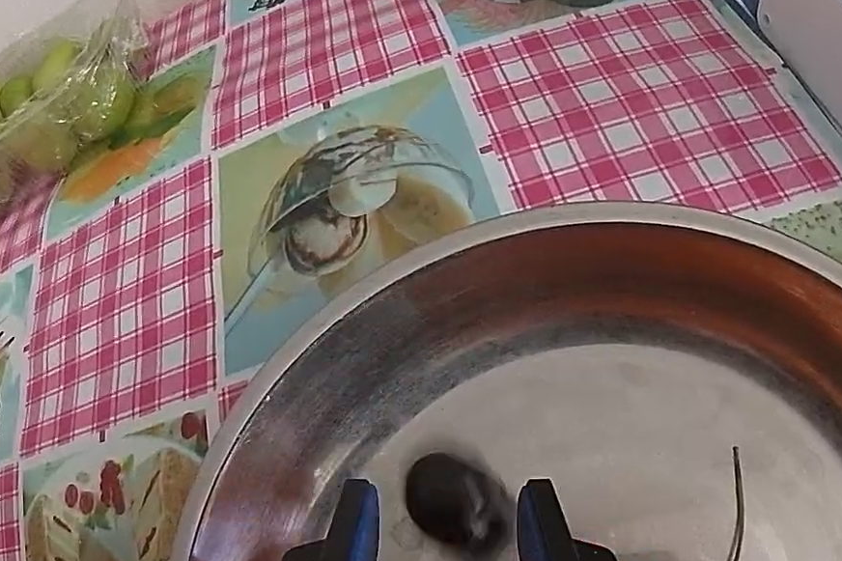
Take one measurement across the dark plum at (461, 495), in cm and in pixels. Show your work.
Physical span ~ 2.6 cm
Endpoints: (439, 543), (477, 464)
Span in pixels = sqrt((477 - 439)**2 + (543 - 464)**2) = 88 px
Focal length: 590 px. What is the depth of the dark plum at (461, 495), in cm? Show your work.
Depth = focal length * physical span / span in pixels = 590 * 2.6 / 88 = 17.4 cm
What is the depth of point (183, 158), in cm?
26.8
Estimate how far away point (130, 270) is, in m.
0.25
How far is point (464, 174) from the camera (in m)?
0.22
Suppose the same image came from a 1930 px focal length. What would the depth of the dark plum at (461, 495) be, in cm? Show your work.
Depth = focal length * physical span / span in pixels = 1930 * 2.6 / 88 = 57.0 cm
